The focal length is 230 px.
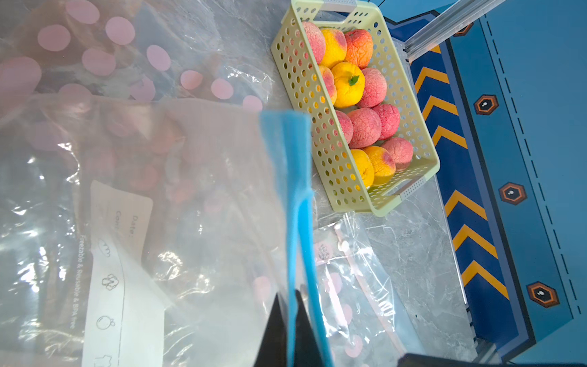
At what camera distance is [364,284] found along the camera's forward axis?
1.224 ft

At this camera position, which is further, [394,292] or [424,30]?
[424,30]

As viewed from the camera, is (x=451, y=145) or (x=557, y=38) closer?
(x=557, y=38)

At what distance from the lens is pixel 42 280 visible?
18.8 cm

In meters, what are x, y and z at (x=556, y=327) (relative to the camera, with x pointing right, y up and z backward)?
(0.524, -0.268, -0.477)

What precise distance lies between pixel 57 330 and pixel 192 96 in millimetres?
239

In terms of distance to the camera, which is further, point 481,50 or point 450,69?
point 450,69

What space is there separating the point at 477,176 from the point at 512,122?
12.7cm

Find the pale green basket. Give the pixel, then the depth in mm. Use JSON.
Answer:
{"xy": [309, 89], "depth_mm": 314}

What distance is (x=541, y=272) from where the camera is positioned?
0.487 meters

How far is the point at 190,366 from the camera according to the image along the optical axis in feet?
0.769

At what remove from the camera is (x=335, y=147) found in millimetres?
316

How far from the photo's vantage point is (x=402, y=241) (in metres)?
0.449

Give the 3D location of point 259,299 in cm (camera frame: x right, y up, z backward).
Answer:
(-4.1, -12.9, -27.9)

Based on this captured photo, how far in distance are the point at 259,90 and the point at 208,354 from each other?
0.294 m

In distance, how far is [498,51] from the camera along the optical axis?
20.05 inches

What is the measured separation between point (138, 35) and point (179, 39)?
0.046 m

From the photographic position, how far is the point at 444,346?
1.513 ft

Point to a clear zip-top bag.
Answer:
(189, 191)
